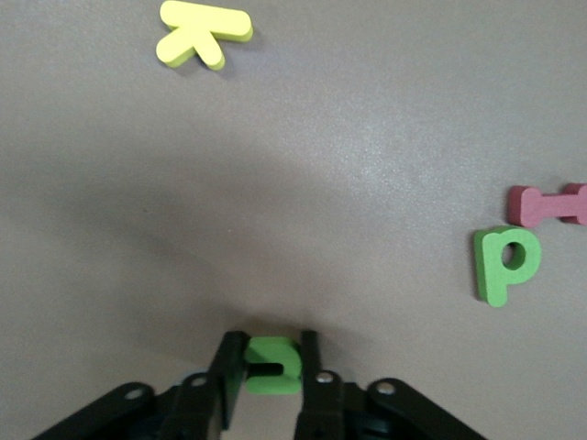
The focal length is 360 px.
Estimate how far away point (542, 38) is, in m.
0.140
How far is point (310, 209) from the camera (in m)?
0.147
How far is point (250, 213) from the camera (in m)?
0.147
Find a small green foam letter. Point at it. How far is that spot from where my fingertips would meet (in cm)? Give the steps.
Where the fingertips would meet: at (272, 350), depth ≈ 16.4 cm
Small green foam letter: at (496, 274), depth ≈ 14.6 cm
Forward = object depth - fingertip depth = 14.6 - 16.4 = -1.8 cm
Right of the fingertips ≈ 9.4 cm
Down from the fingertips ≈ -3.8 cm
Distance = √(forward² + right² + down²) = √((-1.8)² + 9.4² + (-3.8)²) = 10.3 cm
